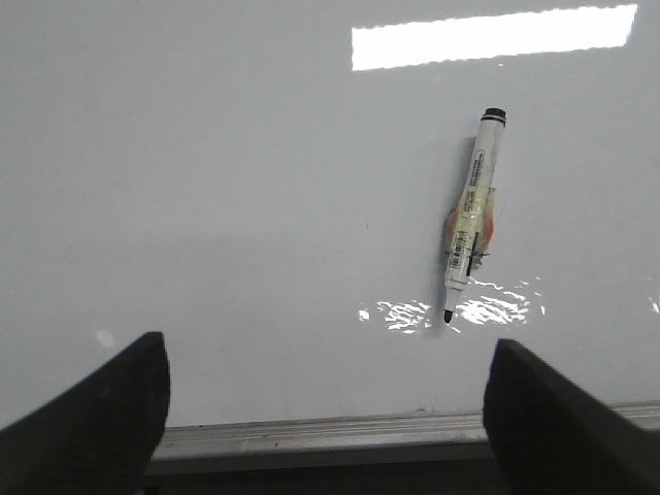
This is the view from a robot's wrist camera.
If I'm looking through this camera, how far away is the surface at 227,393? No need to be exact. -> Maybe 327 mm.
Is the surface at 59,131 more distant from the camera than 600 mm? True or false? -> False
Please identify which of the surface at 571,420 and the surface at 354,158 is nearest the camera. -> The surface at 571,420 is nearer the lens.
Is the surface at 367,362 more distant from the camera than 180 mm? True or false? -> True
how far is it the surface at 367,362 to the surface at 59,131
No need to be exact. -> 255 mm or so.
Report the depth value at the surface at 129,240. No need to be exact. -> Around 335 mm.
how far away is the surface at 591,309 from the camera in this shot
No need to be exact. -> I'd estimate 335 mm.
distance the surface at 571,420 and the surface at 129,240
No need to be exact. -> I get 307 mm.
